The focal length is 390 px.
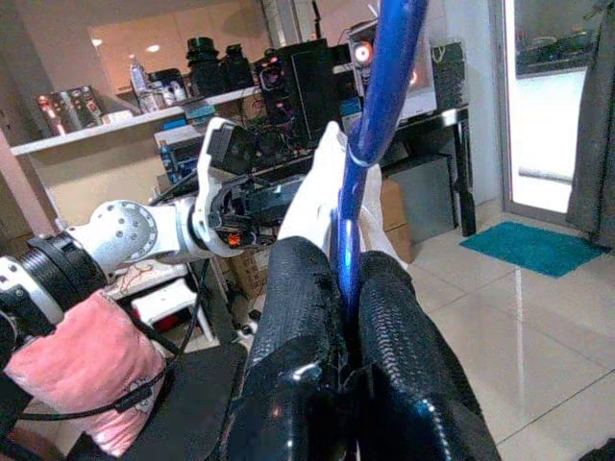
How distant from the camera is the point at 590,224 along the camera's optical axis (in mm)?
1382

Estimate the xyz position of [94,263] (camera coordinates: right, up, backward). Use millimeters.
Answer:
(-192, -32, -347)

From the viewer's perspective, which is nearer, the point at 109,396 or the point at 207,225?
the point at 207,225

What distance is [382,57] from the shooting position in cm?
6.3

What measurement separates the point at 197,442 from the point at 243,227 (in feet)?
2.179

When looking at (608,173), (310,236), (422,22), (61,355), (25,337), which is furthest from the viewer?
(608,173)

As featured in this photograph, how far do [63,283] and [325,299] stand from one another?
33.8 centimetres

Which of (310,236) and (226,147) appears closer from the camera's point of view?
(310,236)

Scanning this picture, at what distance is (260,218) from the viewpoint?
1.100 ft

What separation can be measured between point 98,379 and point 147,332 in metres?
0.208

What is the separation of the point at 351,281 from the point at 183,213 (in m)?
0.324

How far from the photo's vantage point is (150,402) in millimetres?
884

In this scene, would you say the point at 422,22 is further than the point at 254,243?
No

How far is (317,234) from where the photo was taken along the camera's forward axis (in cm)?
10.6

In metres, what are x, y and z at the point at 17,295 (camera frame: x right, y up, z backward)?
(-0.232, -0.054, -0.308)

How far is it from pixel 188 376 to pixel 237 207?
763 millimetres

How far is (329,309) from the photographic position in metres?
0.068

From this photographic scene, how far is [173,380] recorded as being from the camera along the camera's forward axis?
0.951m

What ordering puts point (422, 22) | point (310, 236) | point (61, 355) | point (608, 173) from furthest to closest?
1. point (608, 173)
2. point (61, 355)
3. point (310, 236)
4. point (422, 22)

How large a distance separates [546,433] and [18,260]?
113.2 centimetres

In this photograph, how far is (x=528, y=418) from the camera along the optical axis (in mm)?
977

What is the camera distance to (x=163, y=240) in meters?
0.378

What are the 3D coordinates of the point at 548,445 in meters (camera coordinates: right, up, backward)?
(0.572, -0.516, -0.917)
